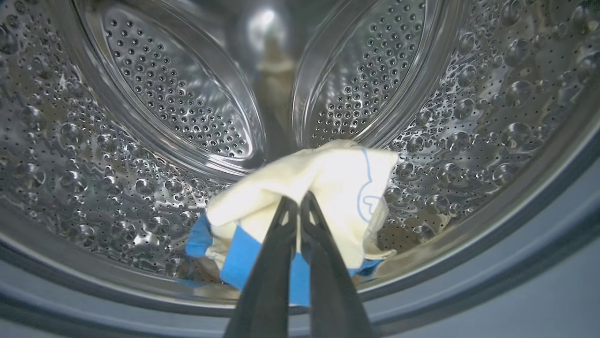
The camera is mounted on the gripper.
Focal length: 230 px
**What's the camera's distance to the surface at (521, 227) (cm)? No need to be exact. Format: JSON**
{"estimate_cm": 13}

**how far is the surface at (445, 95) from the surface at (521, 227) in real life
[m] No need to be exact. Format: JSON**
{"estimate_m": 0.23}

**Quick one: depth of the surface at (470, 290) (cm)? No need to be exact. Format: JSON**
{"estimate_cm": 13}

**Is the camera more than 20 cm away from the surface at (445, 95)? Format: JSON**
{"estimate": true}

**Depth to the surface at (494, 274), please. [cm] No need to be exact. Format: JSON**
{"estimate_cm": 13}

